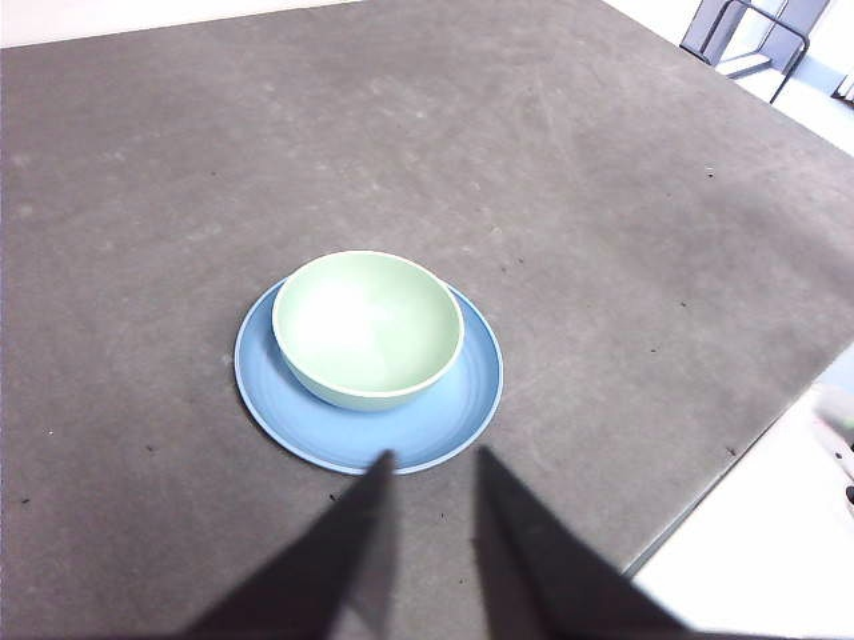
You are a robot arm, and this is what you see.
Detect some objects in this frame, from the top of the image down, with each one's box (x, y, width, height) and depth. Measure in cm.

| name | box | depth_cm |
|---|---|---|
| light green bowl | [272, 251, 192, 160] | 48.6 |
| blue plate | [235, 280, 268, 195] | 44.2 |

